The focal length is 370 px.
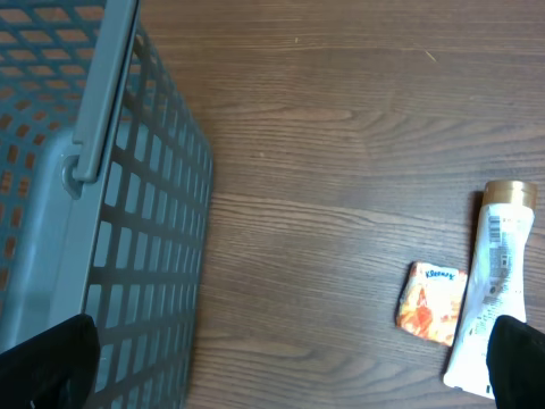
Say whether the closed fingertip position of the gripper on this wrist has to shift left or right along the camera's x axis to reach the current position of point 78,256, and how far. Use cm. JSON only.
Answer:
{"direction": "left", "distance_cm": 9.9}

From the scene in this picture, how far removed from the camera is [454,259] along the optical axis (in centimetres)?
39.6

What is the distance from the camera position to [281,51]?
49.3cm

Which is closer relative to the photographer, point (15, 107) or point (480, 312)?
point (480, 312)

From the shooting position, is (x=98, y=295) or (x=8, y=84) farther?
(x=8, y=84)

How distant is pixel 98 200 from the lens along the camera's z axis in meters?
0.19

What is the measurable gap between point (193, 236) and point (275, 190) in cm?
11.6

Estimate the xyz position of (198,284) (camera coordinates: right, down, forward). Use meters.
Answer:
(-0.084, 0.091, 0.423)

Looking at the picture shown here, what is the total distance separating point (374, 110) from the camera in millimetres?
450

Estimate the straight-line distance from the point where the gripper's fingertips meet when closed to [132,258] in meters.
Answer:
0.20

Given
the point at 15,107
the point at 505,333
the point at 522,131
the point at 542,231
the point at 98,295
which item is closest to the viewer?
the point at 505,333

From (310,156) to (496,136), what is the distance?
0.22m

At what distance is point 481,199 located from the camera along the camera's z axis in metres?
0.40

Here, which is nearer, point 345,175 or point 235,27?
point 345,175

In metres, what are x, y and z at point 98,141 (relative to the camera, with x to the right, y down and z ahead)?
(-0.087, -0.032, 0.189)

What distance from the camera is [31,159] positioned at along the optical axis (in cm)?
48.9

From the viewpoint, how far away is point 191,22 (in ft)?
1.75

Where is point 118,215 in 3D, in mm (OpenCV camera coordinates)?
(-99, 7, 242)

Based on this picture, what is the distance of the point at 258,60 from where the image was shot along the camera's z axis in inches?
19.55

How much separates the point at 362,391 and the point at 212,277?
0.21 m

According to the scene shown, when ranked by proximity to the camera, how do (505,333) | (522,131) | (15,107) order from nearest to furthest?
(505,333), (522,131), (15,107)

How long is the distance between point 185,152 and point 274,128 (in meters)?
0.14

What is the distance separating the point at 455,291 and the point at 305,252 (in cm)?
16.3

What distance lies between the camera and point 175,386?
368 millimetres

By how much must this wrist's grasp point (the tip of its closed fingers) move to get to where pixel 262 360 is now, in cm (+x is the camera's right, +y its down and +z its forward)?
(-1.4, 14.1, 31.9)

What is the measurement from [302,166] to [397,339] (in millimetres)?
224

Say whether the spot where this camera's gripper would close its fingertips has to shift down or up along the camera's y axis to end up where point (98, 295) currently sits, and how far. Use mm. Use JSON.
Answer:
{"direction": "down", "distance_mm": 21}
